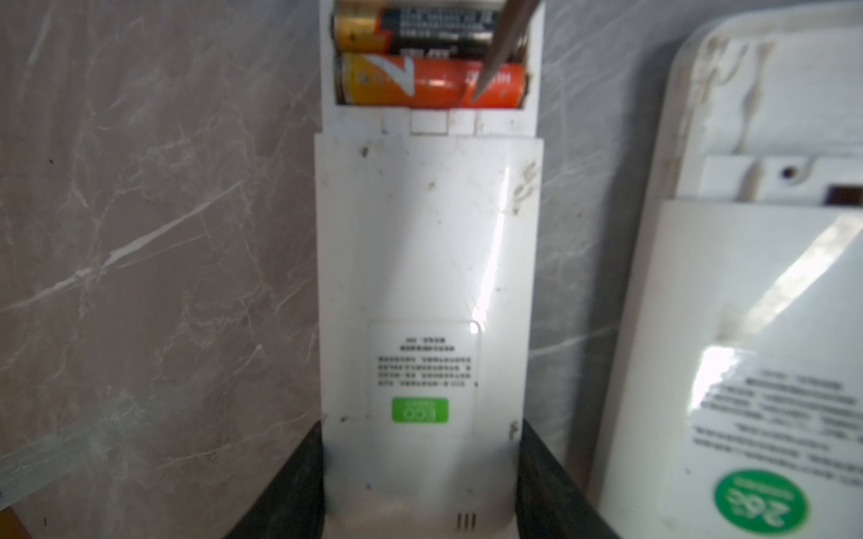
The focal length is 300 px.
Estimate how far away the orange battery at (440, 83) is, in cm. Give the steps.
Physical span ≈ 4.3 cm
Edge pixels: (341, 78), (524, 88)
Span in the image = √((524 - 341)² + (88 - 78)²) = 183 px
Depth = focal length · physical span / span in the image = 300 · 4.3 / 183 = 7.0 cm
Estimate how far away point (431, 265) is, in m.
0.076
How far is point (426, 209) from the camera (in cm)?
7.4
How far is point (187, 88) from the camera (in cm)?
13.2
